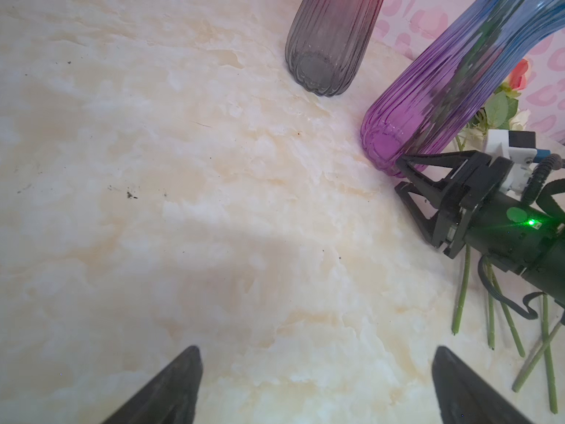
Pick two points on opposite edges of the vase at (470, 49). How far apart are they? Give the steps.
True size ~ 7.6 cm
Edge pixels: (450, 25), (499, 84)
Size in pixels = sqrt((499 - 450)**2 + (84 - 25)**2) = 77 px
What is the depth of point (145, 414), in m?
0.064
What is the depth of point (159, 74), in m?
0.259
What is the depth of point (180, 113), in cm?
25.0
